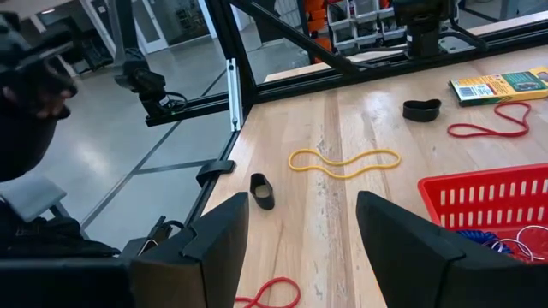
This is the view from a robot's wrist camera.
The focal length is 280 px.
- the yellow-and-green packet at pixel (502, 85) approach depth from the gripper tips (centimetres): 30.4
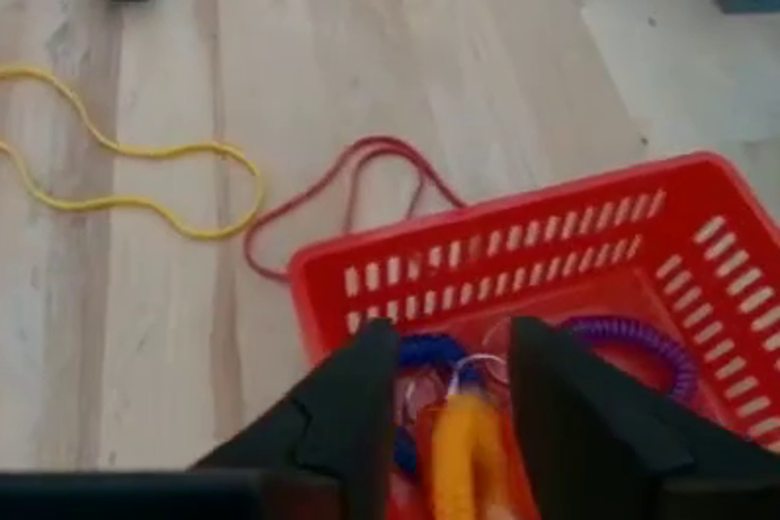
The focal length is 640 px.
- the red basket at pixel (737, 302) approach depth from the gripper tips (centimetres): 9.7
